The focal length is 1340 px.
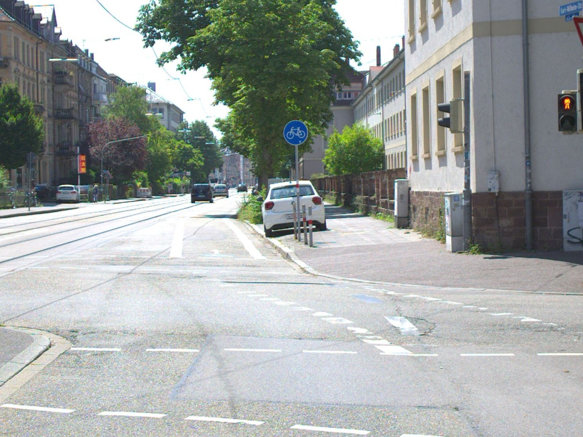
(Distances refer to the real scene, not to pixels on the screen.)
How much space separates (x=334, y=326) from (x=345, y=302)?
2.64m

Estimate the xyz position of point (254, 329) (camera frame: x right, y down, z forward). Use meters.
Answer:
(-0.38, 1.14, 13.81)

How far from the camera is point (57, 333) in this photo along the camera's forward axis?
13.1 metres

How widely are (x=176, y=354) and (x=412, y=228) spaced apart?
932 inches

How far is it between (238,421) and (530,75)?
642 inches

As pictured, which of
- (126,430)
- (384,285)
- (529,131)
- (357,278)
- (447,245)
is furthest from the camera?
(447,245)

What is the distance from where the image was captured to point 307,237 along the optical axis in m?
33.8

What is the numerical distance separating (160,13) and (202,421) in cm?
5435

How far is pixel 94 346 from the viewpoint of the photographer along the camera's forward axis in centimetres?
1226

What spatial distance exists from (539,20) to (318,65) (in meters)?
28.7

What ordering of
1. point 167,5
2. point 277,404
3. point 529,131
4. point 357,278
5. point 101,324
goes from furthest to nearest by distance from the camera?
point 167,5, point 529,131, point 357,278, point 101,324, point 277,404

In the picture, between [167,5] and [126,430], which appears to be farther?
[167,5]

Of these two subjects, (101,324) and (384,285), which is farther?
(384,285)

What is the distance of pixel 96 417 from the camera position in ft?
28.8

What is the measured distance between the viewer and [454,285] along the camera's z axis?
2023 centimetres

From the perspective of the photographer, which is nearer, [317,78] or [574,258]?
[574,258]

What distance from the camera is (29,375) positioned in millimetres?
10521

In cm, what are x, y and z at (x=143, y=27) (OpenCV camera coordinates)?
(-680, -875, 6139)

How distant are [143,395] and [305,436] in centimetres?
178

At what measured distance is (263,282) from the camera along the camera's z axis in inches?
821

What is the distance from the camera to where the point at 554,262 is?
2221 cm

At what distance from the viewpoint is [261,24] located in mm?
51517

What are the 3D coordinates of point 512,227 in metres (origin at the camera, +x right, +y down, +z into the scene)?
(3.94, 0.16, 23.97)
